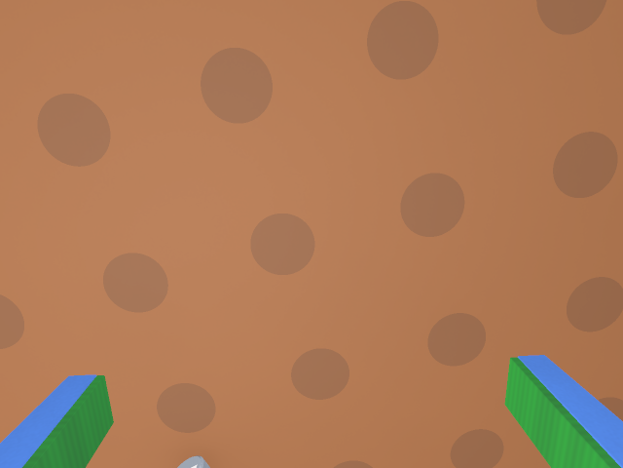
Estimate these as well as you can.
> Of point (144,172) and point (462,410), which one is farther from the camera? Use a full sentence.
Of the two, point (462,410) and point (144,172), the farther is point (462,410).
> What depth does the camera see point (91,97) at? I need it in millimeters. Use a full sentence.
The range from the camera to point (91,97) is 119 mm.
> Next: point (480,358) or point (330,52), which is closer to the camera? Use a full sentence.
In this photo, of point (480,358) and point (330,52), the one closer to the camera is point (330,52).
